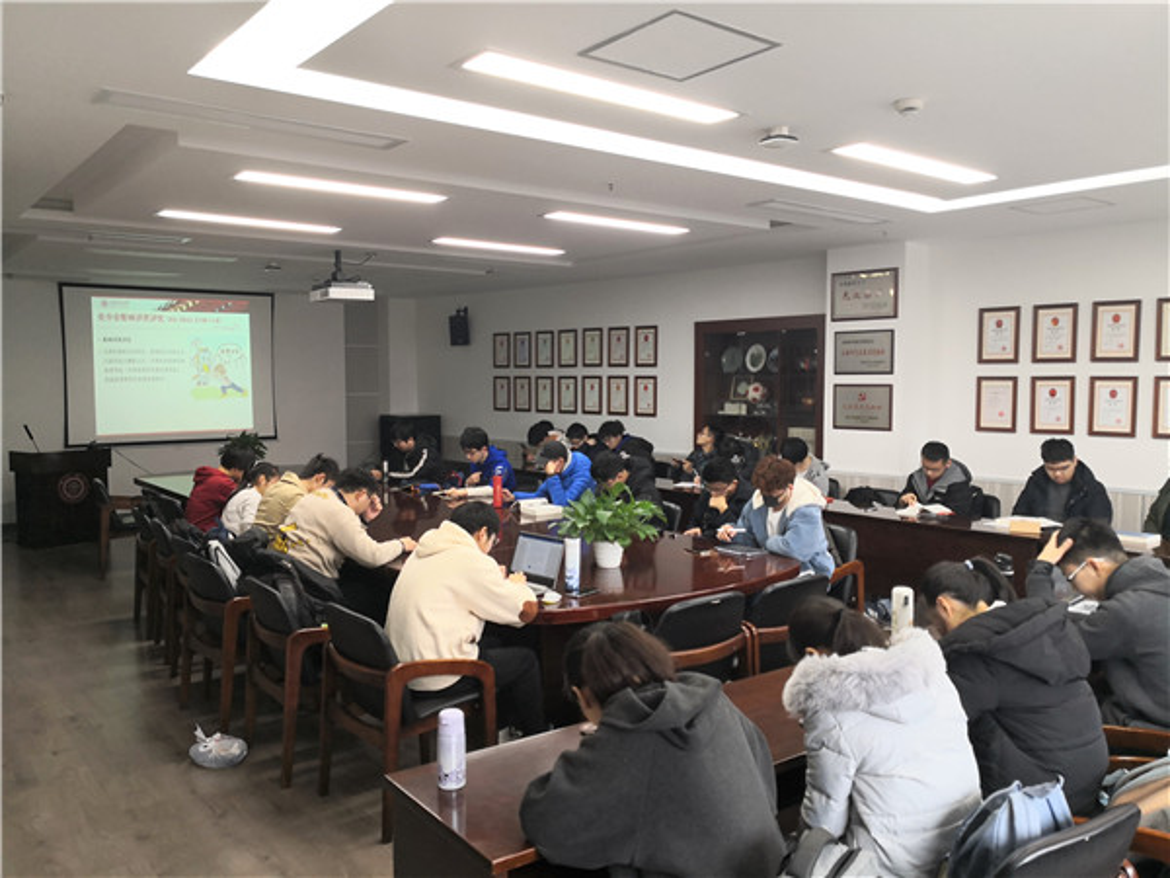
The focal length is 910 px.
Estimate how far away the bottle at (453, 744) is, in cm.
206.2
